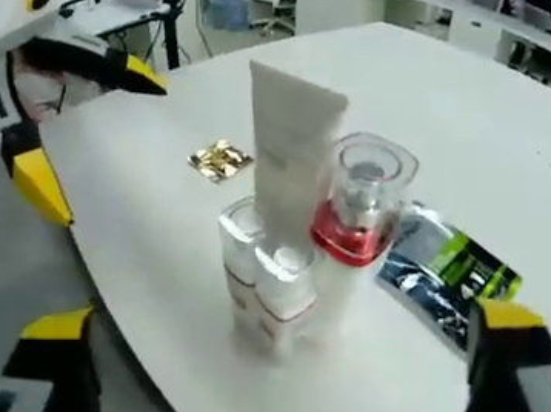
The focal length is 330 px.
Looking at pixel 239,182 and pixel 282,405, the camera sits closer to pixel 282,405.
Pixel 476,149 appears at a camera distance of 16.8 inches.
In this image, the depth of pixel 340,351 is roughly 9.1 inches.
Of the pair pixel 240,0 and pixel 194,405, the one farther out is pixel 240,0.
A string stretched from pixel 476,149 to pixel 239,182 would measure 14.2 inches.
